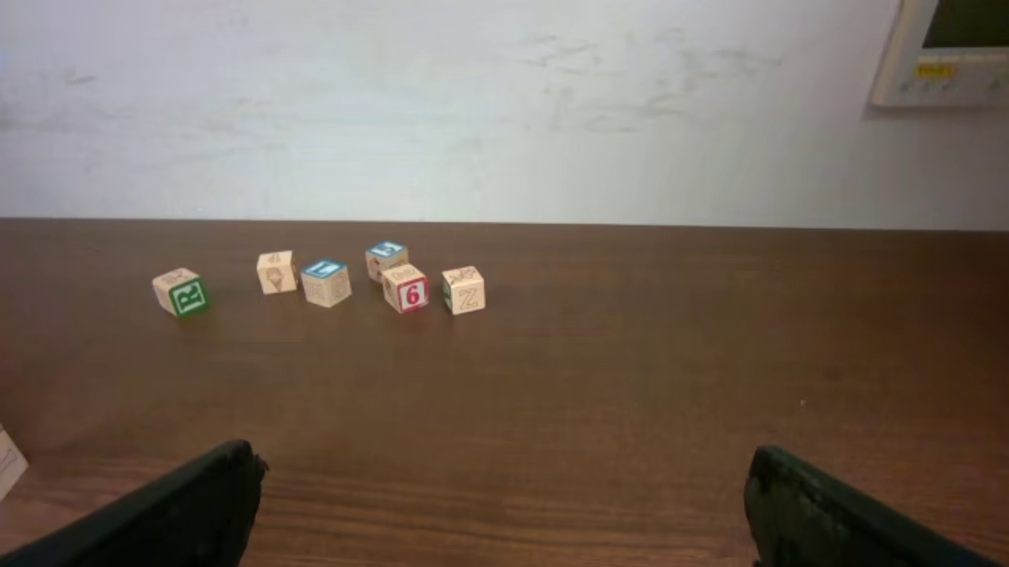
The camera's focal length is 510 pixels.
<question>Toward the dog cube located at (x=180, y=292): must the bird block located at (x=404, y=281) shift left or right in the frame?</question>
<answer>Left.</answer>
<question>Is a gripper opening of 2 cm too small to fit around the bird block located at (x=404, y=281)?</question>
<answer>Yep.</answer>
